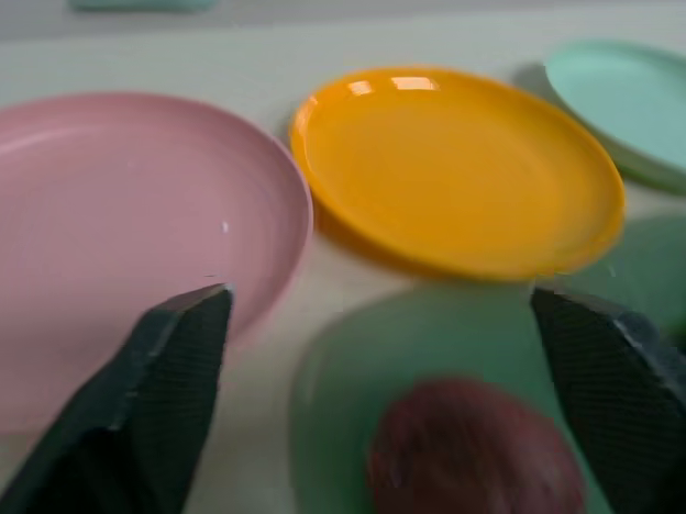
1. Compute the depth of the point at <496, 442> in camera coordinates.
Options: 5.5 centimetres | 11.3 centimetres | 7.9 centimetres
11.3 centimetres
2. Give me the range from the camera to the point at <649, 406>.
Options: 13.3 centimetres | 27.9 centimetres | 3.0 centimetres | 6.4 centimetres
6.4 centimetres
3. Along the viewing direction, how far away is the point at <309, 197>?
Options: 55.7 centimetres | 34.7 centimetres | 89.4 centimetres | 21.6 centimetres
21.6 centimetres
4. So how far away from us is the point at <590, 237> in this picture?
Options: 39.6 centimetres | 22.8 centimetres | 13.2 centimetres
22.8 centimetres
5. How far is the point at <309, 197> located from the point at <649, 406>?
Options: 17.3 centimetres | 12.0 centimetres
17.3 centimetres
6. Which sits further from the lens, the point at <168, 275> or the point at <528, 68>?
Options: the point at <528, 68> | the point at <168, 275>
the point at <528, 68>
